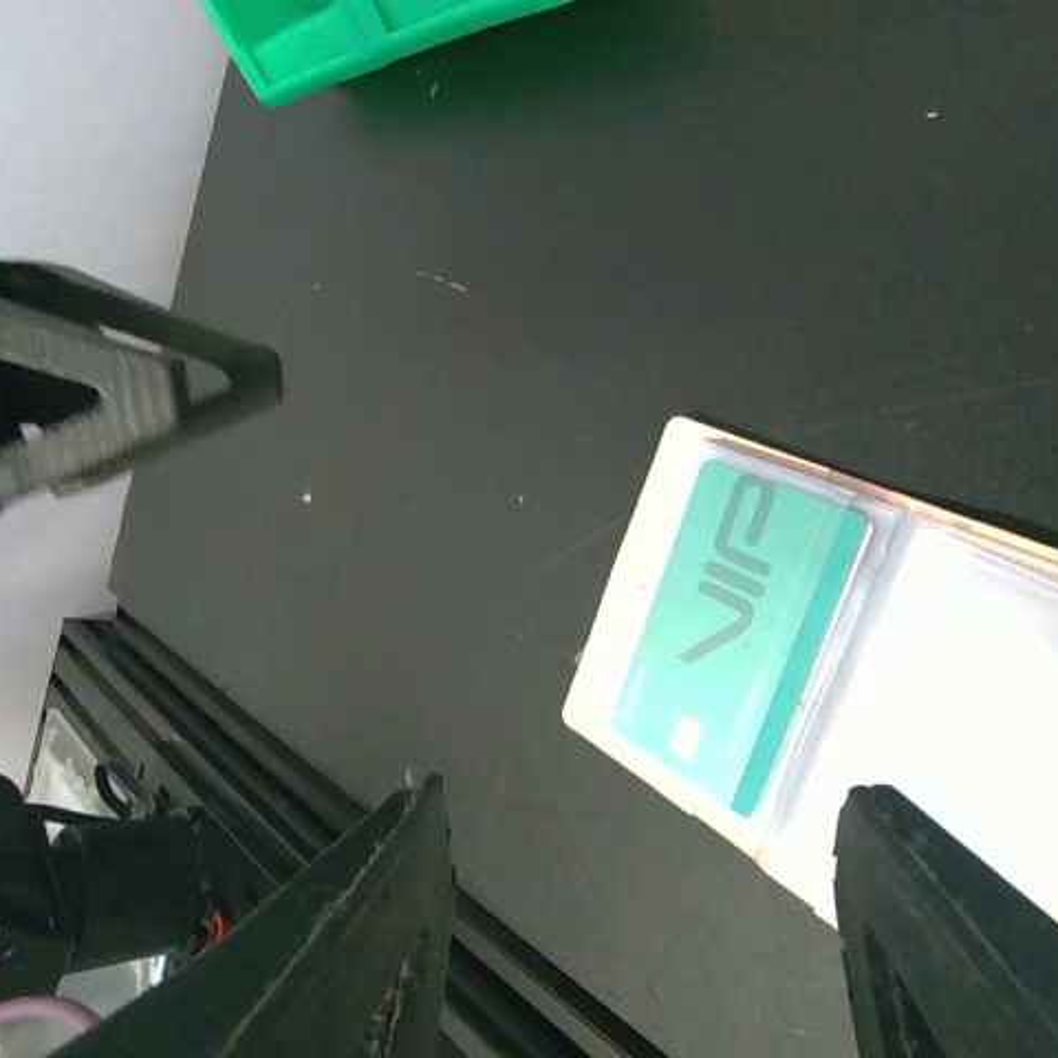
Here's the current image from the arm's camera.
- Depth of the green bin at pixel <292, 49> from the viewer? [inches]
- 16.0 inches
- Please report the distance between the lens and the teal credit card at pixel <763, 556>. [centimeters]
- 23.4 centimeters
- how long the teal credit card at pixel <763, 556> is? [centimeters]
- 8.6 centimeters
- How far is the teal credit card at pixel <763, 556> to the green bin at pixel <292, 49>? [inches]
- 13.8 inches
